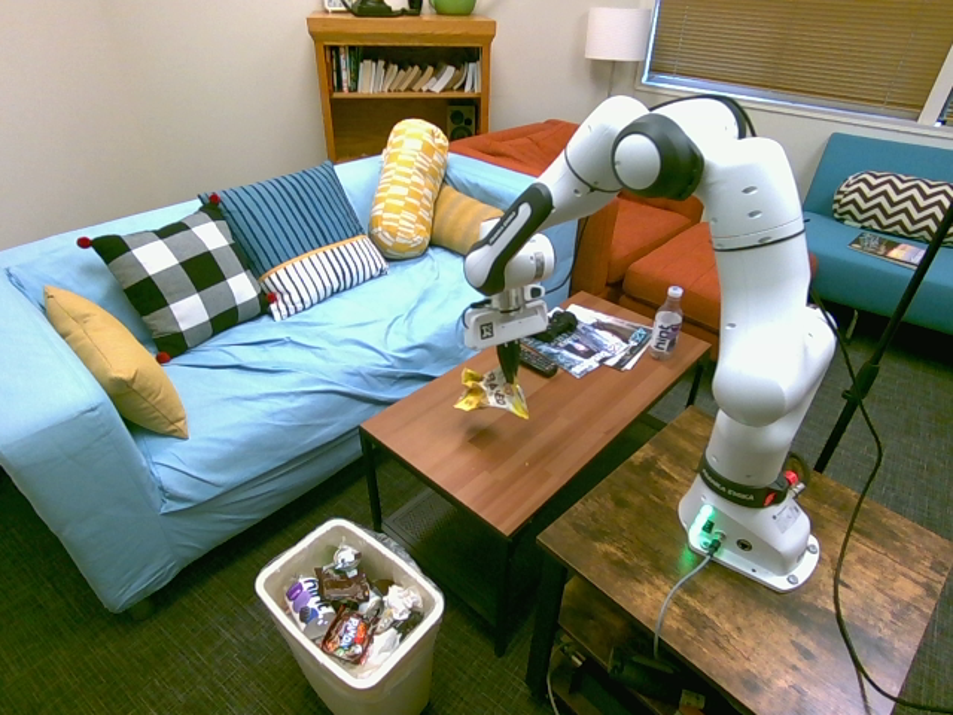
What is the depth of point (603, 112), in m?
0.84
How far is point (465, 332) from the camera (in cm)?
120.5
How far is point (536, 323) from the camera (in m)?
1.27
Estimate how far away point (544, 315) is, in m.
1.27
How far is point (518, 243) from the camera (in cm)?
98.0
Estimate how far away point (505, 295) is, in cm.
118.4
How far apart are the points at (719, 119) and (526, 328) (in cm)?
58.9
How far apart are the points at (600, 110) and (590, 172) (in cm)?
8.4
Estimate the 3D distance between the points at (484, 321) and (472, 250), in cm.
17.6
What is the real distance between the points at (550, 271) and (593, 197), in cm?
22.6
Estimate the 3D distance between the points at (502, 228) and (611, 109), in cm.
25.5
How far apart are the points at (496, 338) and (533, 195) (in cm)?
36.2
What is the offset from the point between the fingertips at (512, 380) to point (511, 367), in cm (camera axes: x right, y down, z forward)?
-0.5, -2.9, -2.3
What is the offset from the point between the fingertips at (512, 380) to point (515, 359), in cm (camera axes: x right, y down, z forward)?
0.5, -4.5, -2.1
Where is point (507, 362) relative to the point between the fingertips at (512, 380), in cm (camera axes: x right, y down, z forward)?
-1.4, -3.9, -3.0
